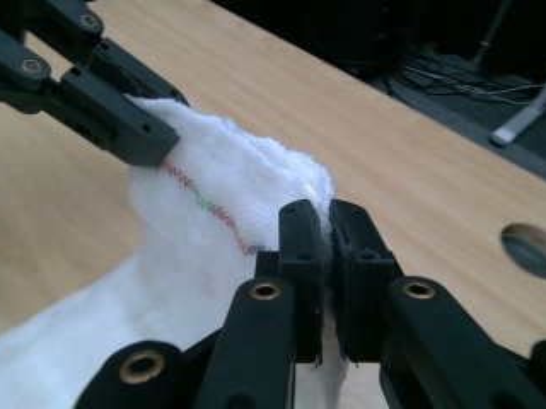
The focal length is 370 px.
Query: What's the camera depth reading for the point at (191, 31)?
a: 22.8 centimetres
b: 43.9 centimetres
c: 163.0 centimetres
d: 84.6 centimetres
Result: b
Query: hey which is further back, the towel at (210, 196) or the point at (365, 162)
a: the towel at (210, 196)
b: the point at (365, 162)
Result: b
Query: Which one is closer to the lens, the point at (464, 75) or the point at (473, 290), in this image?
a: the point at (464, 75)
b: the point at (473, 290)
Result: b
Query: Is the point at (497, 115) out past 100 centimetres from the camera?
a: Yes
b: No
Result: a
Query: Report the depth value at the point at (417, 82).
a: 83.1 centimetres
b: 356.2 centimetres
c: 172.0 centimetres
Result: c
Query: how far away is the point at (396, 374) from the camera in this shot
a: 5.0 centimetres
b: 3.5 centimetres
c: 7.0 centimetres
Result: c
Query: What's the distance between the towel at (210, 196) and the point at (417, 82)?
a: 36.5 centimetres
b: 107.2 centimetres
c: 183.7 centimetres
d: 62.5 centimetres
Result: c
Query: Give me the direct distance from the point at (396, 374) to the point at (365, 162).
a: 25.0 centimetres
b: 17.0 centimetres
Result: a
